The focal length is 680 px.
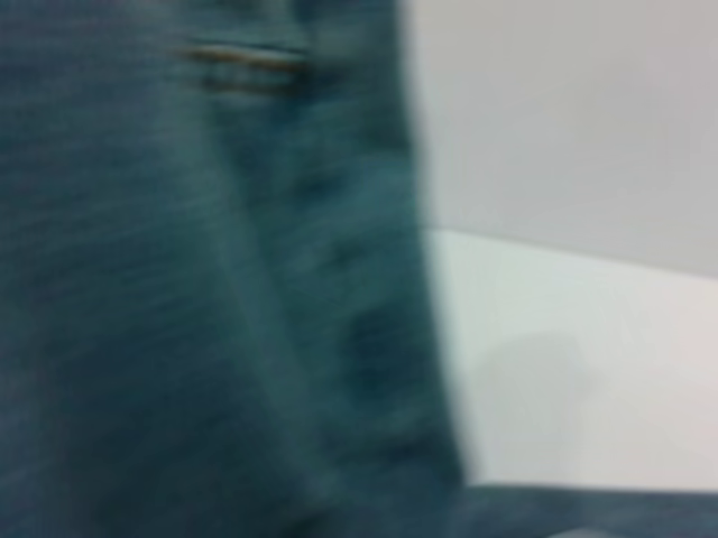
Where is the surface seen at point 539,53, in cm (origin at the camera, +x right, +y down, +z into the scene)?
(8.7, -11.1, 34.7)

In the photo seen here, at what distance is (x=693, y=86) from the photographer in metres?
0.312

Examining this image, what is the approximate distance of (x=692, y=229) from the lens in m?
0.346

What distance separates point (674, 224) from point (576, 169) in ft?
0.187

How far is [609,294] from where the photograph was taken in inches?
14.30

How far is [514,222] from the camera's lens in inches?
16.07

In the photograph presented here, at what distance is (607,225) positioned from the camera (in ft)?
1.223

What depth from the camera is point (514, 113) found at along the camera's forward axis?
37.2 centimetres

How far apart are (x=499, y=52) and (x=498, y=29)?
0.45 inches

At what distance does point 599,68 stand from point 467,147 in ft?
0.297

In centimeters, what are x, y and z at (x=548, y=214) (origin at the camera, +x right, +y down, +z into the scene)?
(10.3, -3.3, 39.1)

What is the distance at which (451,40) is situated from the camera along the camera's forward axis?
372 mm

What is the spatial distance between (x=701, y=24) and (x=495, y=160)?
0.128 m

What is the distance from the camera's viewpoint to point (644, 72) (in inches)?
12.66

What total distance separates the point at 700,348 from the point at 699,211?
0.227 feet

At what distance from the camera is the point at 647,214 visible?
356 mm

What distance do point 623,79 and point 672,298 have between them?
0.115m

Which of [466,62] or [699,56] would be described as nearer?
[699,56]

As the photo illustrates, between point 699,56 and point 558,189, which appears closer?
point 699,56

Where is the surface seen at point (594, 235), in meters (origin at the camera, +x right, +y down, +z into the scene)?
(0.126, -0.020, 0.381)

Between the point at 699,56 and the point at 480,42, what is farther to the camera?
the point at 480,42
